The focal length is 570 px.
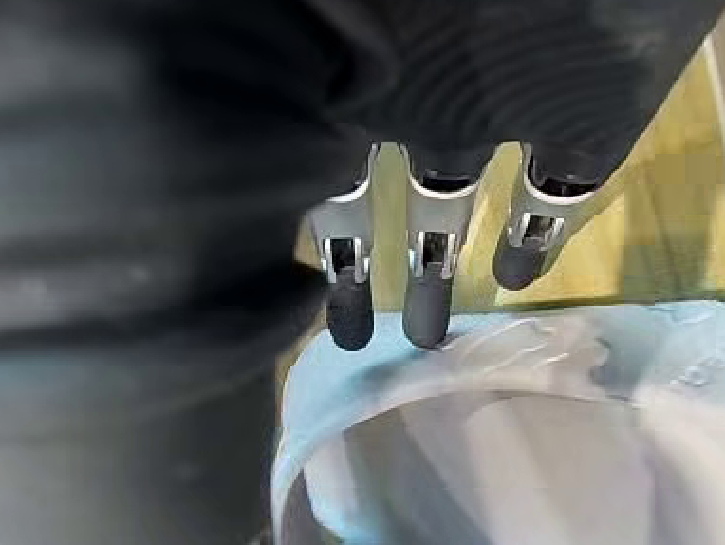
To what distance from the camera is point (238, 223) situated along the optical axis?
4.9 centimetres

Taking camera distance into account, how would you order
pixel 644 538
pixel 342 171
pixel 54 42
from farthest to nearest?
1. pixel 644 538
2. pixel 342 171
3. pixel 54 42

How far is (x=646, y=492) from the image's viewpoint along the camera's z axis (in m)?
0.12

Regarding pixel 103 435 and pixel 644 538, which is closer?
pixel 103 435

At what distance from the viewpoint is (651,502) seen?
119 mm

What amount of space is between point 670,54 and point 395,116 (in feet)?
0.10

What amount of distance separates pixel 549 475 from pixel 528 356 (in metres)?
0.03

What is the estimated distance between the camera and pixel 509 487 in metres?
0.14

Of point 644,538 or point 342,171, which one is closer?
point 342,171

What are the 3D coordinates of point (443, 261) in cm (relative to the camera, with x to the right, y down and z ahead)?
(1.9, -0.2, 13.4)

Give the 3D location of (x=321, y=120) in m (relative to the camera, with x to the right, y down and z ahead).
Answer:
(-0.004, -0.014, 0.056)

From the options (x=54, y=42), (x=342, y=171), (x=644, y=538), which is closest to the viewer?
(x=54, y=42)

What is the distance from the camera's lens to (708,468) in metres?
0.11

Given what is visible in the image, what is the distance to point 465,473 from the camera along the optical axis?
0.15 m

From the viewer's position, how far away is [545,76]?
0.07 metres

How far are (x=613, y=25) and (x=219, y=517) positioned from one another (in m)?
0.06

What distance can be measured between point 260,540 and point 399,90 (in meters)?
0.05

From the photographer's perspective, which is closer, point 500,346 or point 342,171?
point 342,171

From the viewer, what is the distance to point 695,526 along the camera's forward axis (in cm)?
11.3

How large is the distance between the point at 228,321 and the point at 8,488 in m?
0.02

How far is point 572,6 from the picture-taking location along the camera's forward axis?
55 mm

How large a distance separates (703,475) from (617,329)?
0.04 meters

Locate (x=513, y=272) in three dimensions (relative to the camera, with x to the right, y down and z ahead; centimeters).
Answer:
(3.7, 0.0, 14.1)
